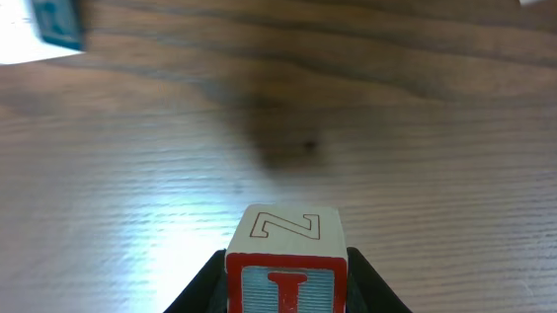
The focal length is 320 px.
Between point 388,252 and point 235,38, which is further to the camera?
point 388,252

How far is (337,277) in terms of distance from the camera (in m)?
0.08

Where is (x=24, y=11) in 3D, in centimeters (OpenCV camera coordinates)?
(-8.1, -4.6, 10.2)

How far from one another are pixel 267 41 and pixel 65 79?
8.6 cm

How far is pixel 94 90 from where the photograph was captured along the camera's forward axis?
0.14 m

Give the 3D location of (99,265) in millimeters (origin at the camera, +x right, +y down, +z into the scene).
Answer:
(-84, 51, 150)

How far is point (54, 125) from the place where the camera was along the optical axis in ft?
0.45

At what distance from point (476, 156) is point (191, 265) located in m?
0.15

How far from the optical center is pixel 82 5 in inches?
5.07

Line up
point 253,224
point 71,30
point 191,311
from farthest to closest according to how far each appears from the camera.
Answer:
point 71,30
point 253,224
point 191,311

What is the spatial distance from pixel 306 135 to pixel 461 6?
88 mm

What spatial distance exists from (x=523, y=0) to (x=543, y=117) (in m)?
0.06

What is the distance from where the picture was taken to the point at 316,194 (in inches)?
5.92

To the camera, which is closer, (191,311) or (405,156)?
(191,311)

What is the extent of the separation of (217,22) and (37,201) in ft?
0.37

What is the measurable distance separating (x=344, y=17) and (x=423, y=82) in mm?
46

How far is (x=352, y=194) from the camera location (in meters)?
0.15

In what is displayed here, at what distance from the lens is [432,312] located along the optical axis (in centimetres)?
16.7

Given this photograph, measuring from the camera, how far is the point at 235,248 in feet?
0.26

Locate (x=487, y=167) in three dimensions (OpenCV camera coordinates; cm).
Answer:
(10.1, 0.5, 15.4)

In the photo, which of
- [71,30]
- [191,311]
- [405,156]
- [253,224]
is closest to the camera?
[191,311]

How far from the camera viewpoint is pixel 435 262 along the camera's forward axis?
0.16 m

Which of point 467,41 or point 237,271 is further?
point 467,41
